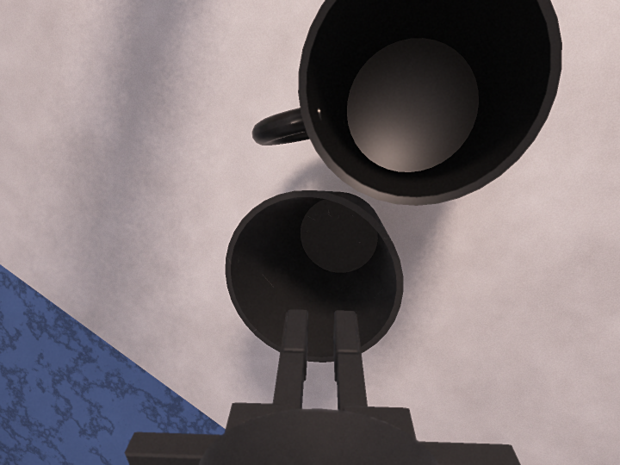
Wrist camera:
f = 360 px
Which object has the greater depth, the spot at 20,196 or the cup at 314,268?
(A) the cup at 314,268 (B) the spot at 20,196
B
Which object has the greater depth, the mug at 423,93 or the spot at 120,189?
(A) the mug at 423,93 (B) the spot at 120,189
B
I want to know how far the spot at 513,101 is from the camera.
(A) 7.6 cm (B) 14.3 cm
B
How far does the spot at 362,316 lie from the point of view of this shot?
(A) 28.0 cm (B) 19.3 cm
B
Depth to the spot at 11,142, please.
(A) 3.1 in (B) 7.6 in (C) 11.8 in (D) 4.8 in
C
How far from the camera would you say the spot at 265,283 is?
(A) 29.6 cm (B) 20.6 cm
B
